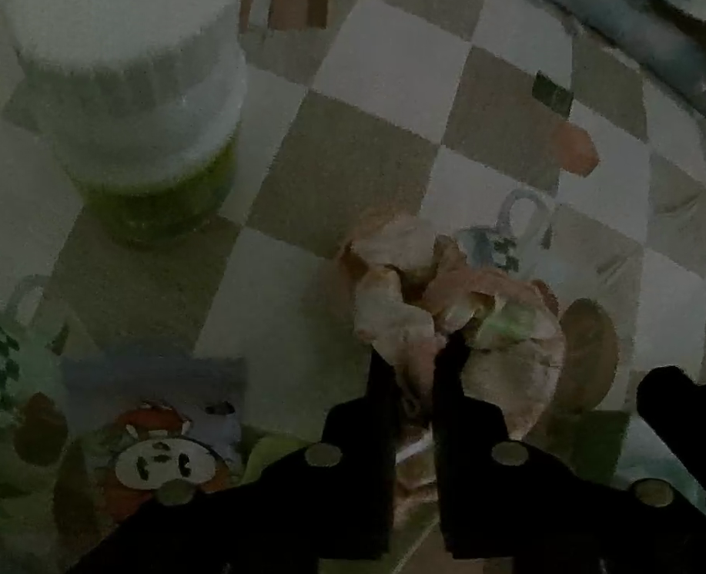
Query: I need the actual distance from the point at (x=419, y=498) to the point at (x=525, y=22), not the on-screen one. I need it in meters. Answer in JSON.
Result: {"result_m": 0.246}
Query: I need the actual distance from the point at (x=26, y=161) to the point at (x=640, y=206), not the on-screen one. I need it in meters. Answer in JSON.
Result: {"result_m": 0.290}
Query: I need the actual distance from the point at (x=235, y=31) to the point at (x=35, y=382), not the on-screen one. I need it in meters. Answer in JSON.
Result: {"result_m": 0.133}
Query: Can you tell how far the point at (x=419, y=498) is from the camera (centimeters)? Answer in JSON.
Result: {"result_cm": 14.0}
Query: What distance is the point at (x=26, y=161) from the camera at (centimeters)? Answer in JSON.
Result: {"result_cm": 14.8}
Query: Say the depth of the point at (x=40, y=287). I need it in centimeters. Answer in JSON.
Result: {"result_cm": 14.3}
